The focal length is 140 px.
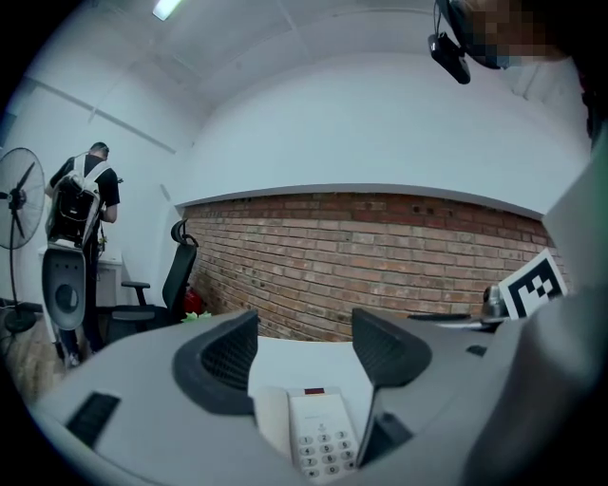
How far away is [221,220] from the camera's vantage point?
111.0 centimetres

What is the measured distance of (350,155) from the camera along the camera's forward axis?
2.022 ft

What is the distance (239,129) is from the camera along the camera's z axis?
1.043 metres

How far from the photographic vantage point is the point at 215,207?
1185 mm

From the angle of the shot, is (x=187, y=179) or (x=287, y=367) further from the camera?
(x=187, y=179)

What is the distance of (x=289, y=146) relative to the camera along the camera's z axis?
30.27 inches

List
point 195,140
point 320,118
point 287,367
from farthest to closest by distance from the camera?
point 195,140 → point 320,118 → point 287,367

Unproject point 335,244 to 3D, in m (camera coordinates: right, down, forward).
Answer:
(0.159, 0.013, 0.721)

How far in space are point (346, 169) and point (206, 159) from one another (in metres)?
1.420

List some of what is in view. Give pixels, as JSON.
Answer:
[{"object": "person", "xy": [111, 188]}, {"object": "phone", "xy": [322, 438]}]

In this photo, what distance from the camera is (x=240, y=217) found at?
1017 mm

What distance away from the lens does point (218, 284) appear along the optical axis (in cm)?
101.2

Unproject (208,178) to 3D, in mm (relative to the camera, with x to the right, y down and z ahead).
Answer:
(-856, -563, 1080)

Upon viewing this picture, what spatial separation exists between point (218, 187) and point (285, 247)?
73.2 cm

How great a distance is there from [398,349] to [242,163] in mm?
1164

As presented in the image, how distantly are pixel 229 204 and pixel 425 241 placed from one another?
4.424 feet

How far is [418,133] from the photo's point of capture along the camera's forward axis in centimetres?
49.5

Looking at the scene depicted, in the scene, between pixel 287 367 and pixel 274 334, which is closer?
pixel 287 367
